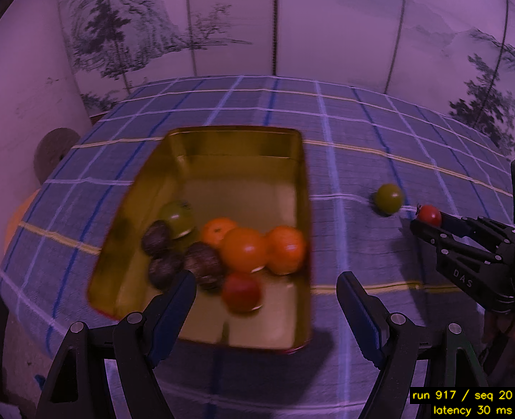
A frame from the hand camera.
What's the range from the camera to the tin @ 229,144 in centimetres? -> About 27.9 cm
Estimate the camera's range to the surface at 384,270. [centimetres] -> About 18.6 cm
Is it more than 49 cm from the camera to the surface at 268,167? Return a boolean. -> False
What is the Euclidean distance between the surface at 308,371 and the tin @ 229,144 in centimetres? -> About 26.9 cm
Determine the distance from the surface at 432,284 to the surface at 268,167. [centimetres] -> About 24.4 cm
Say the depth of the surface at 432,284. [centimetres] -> About 17.1 cm
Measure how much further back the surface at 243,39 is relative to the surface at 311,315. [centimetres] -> About 61.6 cm
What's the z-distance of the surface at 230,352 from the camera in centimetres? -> About 14.9 cm
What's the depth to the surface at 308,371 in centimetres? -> About 13.6 cm
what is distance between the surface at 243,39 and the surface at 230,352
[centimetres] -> About 103.5 cm
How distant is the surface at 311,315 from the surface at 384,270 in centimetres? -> About 11.1 cm
